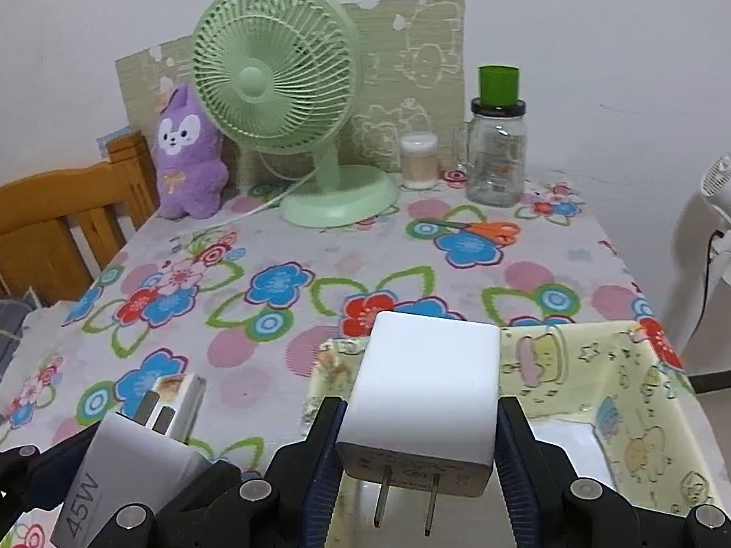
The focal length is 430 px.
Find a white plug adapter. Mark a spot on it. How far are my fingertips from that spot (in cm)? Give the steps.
Where the fingertips would meet: pixel (422, 418), depth: about 12.9 cm
White plug adapter: pixel (423, 397), depth: about 10.6 cm
Ahead = object depth - fingertip depth = 10.6 - 12.9 = -2.3 cm
Right of the fingertips: about 0.0 cm
Down from the fingertips: about -1.2 cm
Distance = sqrt(ahead^2 + right^2 + down^2) = sqrt((-2.3)^2 + 0.0^2 + (-1.2)^2) = 2.6 cm
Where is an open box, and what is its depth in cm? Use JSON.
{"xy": [637, 421], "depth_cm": 21.7}
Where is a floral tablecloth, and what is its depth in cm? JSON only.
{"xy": [284, 283], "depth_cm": 44.9}
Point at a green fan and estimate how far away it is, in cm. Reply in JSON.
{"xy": [279, 104], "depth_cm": 40.1}
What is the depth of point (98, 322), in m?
0.41
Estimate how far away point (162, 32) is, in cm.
49.3
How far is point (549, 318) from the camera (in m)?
0.39
